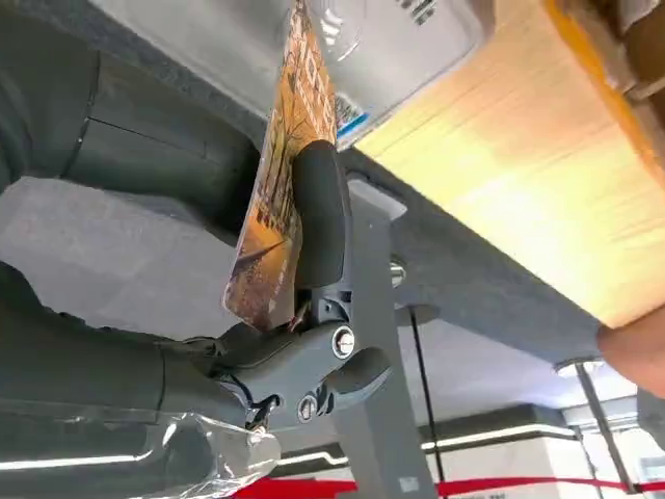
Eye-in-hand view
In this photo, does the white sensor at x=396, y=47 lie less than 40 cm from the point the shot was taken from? Yes
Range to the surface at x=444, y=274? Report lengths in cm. 207.7 cm
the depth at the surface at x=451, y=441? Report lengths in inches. 203.9 in
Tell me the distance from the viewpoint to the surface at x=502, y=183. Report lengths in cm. 27.9 cm
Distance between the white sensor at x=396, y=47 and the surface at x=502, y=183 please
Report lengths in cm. 14.9 cm
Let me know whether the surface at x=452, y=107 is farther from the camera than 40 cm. No
